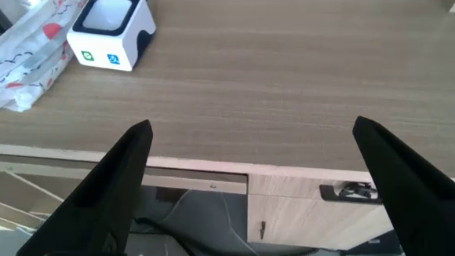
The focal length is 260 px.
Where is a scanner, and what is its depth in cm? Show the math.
Pixel: (109, 35)
Endpoints: (67, 35), (152, 35)
Size in the image = 152 - 67 = 85 px
Real size ≈ 12.6 cm
Depth = focal length * real size / size in the image = 260 * 12.6 / 85 = 38.5 cm
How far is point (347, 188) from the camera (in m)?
0.369
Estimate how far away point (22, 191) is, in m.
0.849
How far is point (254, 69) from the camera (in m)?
0.395
